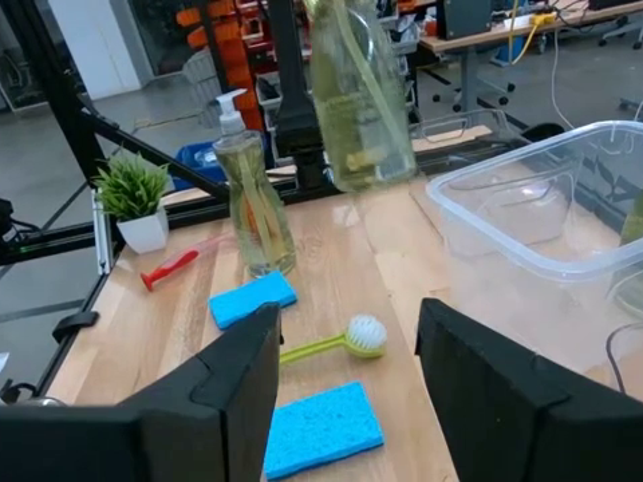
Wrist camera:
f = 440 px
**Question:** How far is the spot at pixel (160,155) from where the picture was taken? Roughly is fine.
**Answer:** Somewhere near 0.72 m.

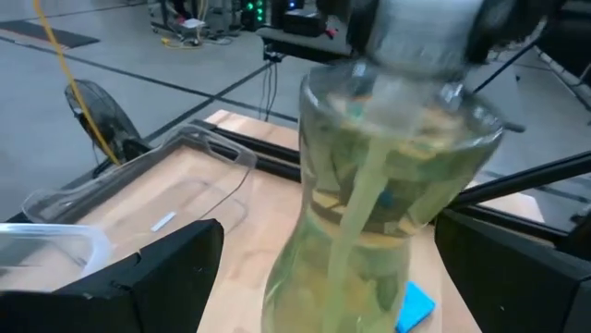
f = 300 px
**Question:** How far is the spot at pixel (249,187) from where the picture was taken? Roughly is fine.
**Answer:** Somewhere near 0.55 m.

